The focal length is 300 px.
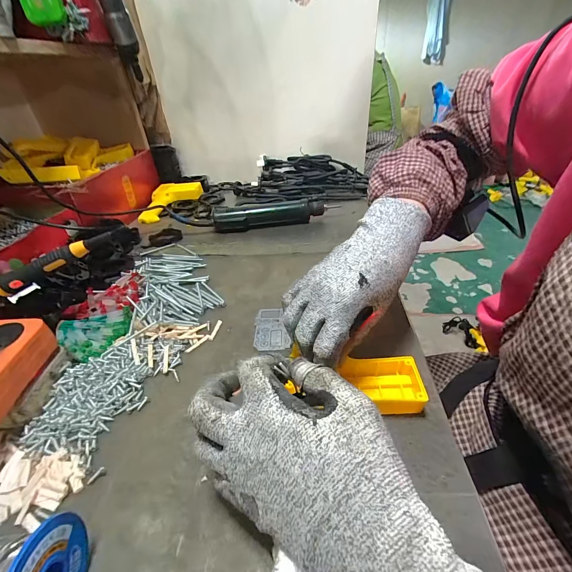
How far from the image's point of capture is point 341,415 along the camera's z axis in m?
0.17

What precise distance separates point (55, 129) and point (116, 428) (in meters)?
0.90

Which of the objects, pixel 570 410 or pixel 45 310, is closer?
pixel 570 410

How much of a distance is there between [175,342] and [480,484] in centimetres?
35.8

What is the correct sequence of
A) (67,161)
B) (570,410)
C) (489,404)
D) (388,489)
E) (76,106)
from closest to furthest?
(388,489), (570,410), (489,404), (67,161), (76,106)

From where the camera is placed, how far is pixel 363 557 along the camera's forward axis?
0.13 meters

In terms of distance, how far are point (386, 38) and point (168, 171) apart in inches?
78.42

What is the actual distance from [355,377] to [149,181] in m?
0.69

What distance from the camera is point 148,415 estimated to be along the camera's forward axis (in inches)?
10.70

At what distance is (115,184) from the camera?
678mm

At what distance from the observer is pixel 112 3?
0.52m

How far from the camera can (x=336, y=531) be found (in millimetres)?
140

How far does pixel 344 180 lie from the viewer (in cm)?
71.4

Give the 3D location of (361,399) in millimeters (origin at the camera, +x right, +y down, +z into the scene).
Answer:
(44, 66, 173)

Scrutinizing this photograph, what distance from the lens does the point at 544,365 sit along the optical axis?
0.734 ft

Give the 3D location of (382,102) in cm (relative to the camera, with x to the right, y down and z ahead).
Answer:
(35.7, -68.4, 111.1)

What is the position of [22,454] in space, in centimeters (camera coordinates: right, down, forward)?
(-21.3, 13.6, 24.1)

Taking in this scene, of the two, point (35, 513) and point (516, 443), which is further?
point (516, 443)

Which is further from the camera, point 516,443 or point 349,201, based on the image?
point 349,201

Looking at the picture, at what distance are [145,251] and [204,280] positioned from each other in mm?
164

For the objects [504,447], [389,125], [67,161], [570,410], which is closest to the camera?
[570,410]

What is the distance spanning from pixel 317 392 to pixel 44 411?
0.851ft

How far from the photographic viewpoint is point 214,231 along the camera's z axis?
57.6cm
